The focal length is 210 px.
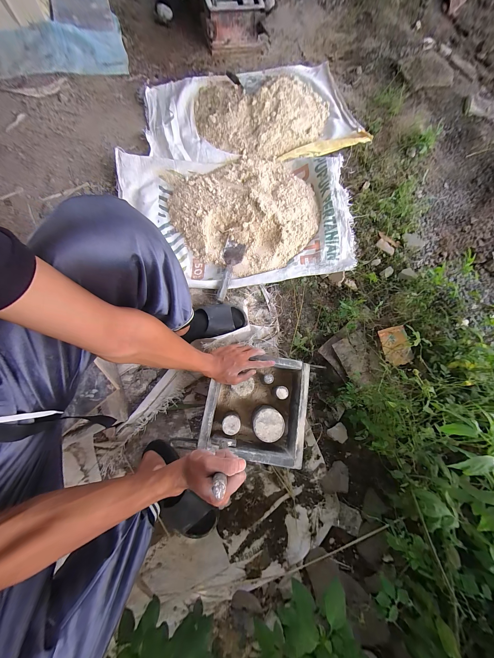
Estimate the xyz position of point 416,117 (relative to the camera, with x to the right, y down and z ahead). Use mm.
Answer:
(689, -862, 861)

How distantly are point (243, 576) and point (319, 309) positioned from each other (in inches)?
29.38

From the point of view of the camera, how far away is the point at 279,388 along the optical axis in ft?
1.727

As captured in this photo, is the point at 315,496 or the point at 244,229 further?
the point at 244,229

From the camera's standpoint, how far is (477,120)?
0.878 metres

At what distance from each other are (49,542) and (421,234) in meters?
1.174

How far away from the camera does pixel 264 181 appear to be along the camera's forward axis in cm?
76.0

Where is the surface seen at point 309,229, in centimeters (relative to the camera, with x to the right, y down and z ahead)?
(22.3, -35.1, 74.9)

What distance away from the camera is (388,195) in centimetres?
79.3

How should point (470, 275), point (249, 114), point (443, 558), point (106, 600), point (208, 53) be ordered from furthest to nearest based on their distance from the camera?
point (208, 53)
point (249, 114)
point (470, 275)
point (443, 558)
point (106, 600)

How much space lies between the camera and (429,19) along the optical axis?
1387mm

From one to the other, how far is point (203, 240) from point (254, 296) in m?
0.259

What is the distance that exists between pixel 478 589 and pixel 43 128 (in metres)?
1.701

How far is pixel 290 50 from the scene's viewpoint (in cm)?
103.3

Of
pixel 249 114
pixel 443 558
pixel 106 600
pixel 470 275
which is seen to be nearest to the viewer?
pixel 106 600

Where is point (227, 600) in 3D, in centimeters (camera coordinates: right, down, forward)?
(-4.8, 65.8, 51.3)

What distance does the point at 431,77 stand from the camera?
89.1cm

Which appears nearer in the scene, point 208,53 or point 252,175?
point 252,175

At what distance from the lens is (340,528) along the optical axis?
544 mm

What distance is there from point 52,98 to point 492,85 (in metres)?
2.439

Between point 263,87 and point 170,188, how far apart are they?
504mm

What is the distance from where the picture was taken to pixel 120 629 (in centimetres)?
43.0

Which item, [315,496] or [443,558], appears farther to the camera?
[315,496]
